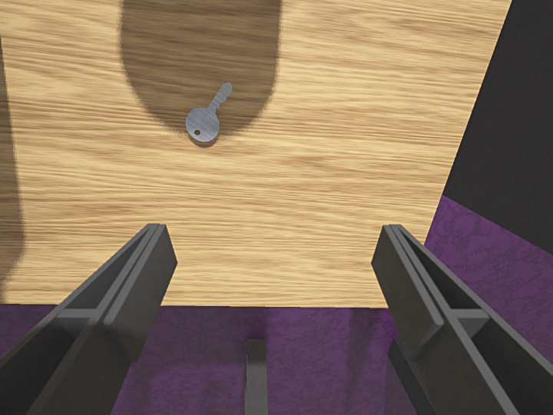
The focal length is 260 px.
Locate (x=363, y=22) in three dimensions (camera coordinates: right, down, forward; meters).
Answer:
(0.054, -0.114, 0.159)

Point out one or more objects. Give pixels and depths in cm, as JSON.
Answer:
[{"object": "key", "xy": [207, 116], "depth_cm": 17.1}]

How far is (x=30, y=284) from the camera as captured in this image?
218 mm

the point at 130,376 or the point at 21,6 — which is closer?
the point at 21,6

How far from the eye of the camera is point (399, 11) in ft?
0.517

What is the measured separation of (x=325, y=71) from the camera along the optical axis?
16.8 centimetres

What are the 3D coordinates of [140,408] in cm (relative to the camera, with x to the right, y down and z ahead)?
(-93.4, 138.4, 177.8)

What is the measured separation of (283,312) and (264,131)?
1490 mm

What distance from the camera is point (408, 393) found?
1.477 metres

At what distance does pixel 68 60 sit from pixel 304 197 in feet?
0.573

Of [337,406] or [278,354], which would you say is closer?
[278,354]

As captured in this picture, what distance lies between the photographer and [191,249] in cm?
21.5

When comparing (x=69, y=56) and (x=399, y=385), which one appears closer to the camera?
(x=69, y=56)

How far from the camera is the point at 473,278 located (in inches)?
59.37

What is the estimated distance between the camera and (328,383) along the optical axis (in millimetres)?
1808

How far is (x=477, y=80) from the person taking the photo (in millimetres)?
177

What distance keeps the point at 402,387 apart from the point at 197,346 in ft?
4.966

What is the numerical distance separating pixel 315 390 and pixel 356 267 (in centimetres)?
202.9
